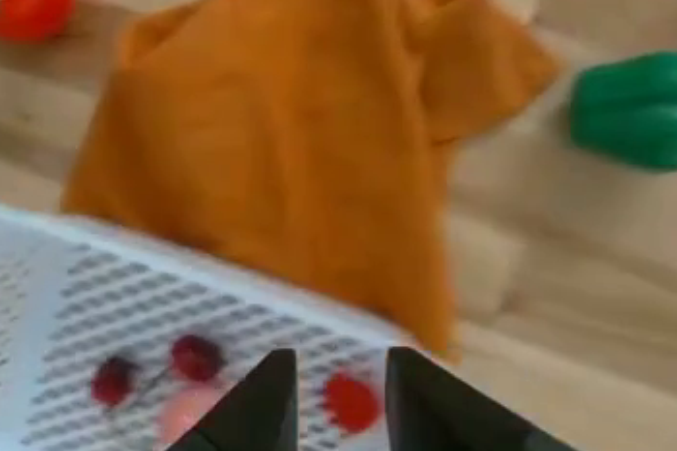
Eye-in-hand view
<question>What distance lies between the small red cherry seen at (x=196, y=360) and the tips of the gripper?</question>
<answer>17.4 centimetres</answer>
<question>Tell me the sideways offset of the green pepper relative to the end effector.</question>
<answer>right by 12.4 centimetres</answer>
<question>Does the robot need to move its hand up or down, as its camera sees things, to point at the green pepper?</question>
<answer>up</answer>
